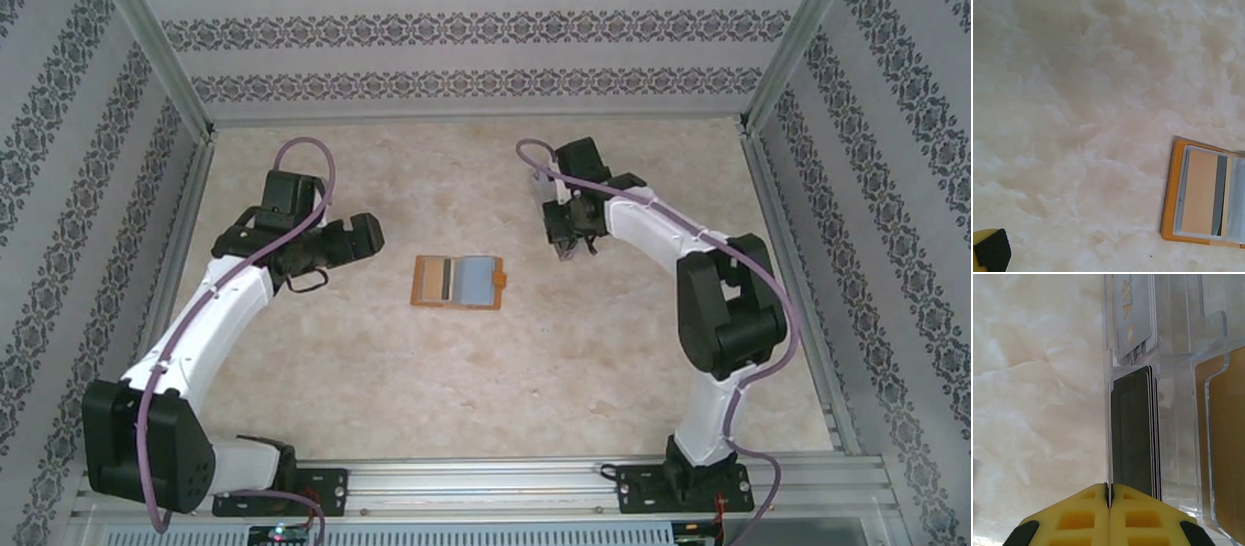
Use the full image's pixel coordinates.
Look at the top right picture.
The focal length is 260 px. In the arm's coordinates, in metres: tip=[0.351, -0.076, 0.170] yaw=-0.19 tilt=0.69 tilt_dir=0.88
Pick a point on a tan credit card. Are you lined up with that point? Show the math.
Tan credit card: pixel (1202, 194)
Going straight down, the gripper lands at: (1073, 208)
Error right in the image ~ 0.131 m
Error up in the image ~ 0.012 m
Image right, in the arm's axes = (cos(yaw), sin(yaw)) = (cos(-0.19), sin(-0.19)) = (0.982, -0.189)
Image up, in the arm's axes = (-sin(yaw), cos(yaw)) = (0.189, 0.982)
Move = error right * image right + error up * image up = 0.131 * (0.982, -0.189) + 0.012 * (0.189, 0.982) = (0.131, -0.013) m
New position = tip + move = (0.351, -0.076) + (0.131, -0.013) = (0.482, -0.089) m
Distance to move = sqrt(0.131**2 + (-0.013)**2) = 0.132 m
Lined up (within 0.02 m)? 0.132 >= 0.02, so no
